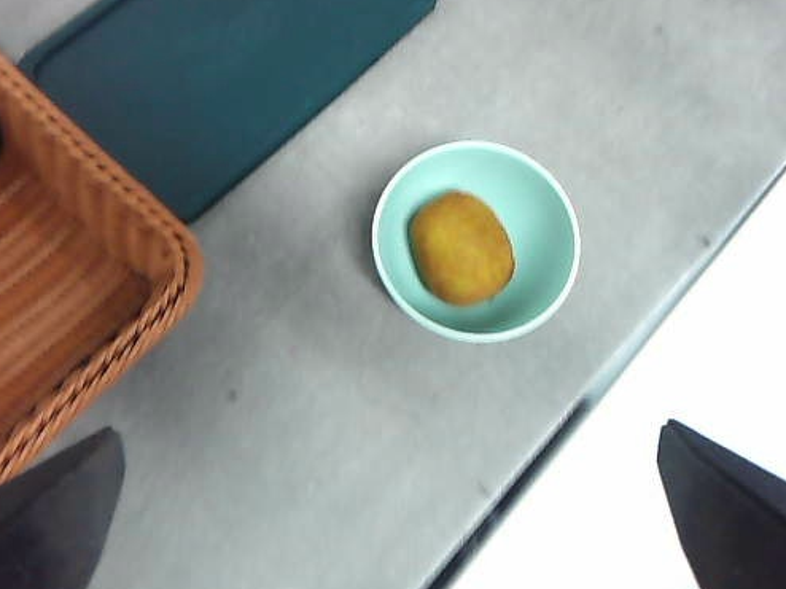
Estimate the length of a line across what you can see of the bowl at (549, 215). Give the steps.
Real size ≈ 12.1 cm
Edge pixels: (371, 241), (579, 241)
Size in pixels = 579 - 371 = 208 px
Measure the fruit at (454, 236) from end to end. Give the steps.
Real size ≈ 6.8 cm
Edge pixels: (437, 198), (483, 301)
Size in pixels = √((483 - 437)² + (301 - 198)²) = 113 px
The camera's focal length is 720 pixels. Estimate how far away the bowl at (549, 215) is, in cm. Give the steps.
Distance = focal length × real size / size in pixels = 720 × 12.1 / 208 = 41.9 cm
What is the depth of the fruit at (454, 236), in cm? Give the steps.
Distance = focal length × real size / size in pixels = 720 × 6.8 / 113 = 43.3 cm
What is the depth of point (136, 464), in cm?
41.7
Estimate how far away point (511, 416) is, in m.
0.439
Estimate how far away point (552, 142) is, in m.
0.496
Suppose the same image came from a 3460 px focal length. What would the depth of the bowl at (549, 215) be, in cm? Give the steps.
Distance = focal length × real size / size in pixels = 3460 × 12.1 / 208 = 201.3 cm
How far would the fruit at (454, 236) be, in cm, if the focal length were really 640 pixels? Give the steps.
Distance = focal length × real size / size in pixels = 640 × 6.8 / 113 = 38.5 cm
